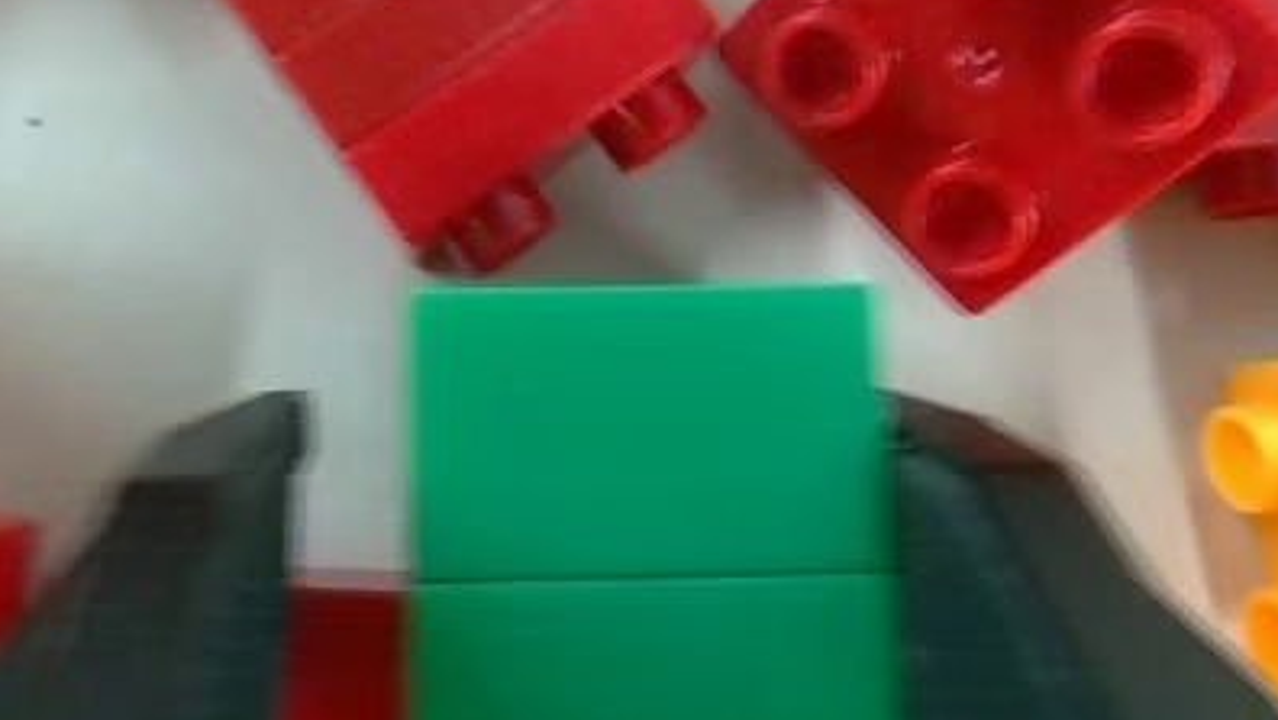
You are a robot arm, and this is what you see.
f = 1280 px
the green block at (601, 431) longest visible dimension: 3.4 centimeters
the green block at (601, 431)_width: 2.0 centimeters
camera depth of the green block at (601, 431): 9.1 centimeters
